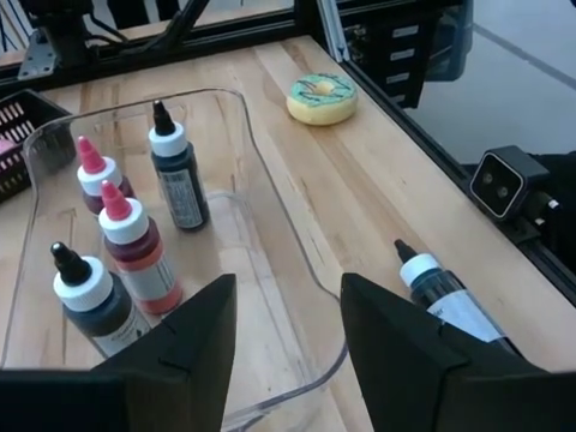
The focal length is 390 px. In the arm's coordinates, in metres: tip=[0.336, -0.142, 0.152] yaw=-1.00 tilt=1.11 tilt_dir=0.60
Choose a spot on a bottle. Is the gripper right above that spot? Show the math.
Bottle: pixel (174, 160)
Going straight down, the gripper lands: below the image
Error right in the image ≈ -0.080 m
Error up in the image ≈ 0.176 m
Image right, in the arm's axes = (cos(yaw), sin(yaw)) = (cos(-1.00), sin(-1.00)) = (0.540, -0.841)
Image up, in the arm's axes = (-sin(yaw), cos(yaw)) = (0.841, 0.540)
Move = error right × image right + error up × image up = -0.080 × (0.540, -0.841) + 0.176 × (0.841, 0.540) = (0.105, 0.162) m
Target = tip + move = (0.336, -0.142) + (0.105, 0.162) = (0.441, 0.020) m
Distance to move = √(0.105² + 0.162²) = 0.193 m
Lined up (within 0.02 m)? 0.193 ≥ 0.02, so no
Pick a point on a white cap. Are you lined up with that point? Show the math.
White cap: pixel (83, 295)
Going straight down, the gripper lands: below the image
Error right in the image ≈ -0.107 m
Error up in the image ≈ 0.050 m
Image right, in the arm's axes = (cos(yaw), sin(yaw)) = (cos(-1.00), sin(-1.00)) = (0.540, -0.841)
Image up, in the arm's axes = (-sin(yaw), cos(yaw)) = (0.841, 0.540)
Move = error right × image right + error up × image up = -0.107 × (0.540, -0.841) + 0.050 × (0.841, 0.540) = (-0.016, 0.117) m
Target = tip + move = (0.336, -0.142) + (-0.016, 0.117) = (0.320, -0.025) m
Distance to move = √((-0.016)² + 0.117²) = 0.118 m
Lined up (within 0.02 m)? 0.118 ≥ 0.02, so no
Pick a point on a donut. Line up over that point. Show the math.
Donut: pixel (323, 94)
Going straight down, the gripper lands: below the image
Error right in the image ≈ 0.057 m
Error up in the image ≈ 0.354 m
Image right, in the arm's axes = (cos(yaw), sin(yaw)) = (cos(-1.00), sin(-1.00)) = (0.540, -0.841)
Image up, in the arm's axes = (-sin(yaw), cos(yaw)) = (0.841, 0.540)
Move = error right × image right + error up × image up = 0.057 × (0.540, -0.841) + 0.354 × (0.841, 0.540) = (0.328, 0.143) m
Target = tip + move = (0.336, -0.142) + (0.328, 0.143) = (0.664, 0.001) m
Distance to move = √(0.328² + 0.143²) = 0.358 m
Lined up to begin with (within 0.02 m)? 0.358 ≥ 0.02, so no
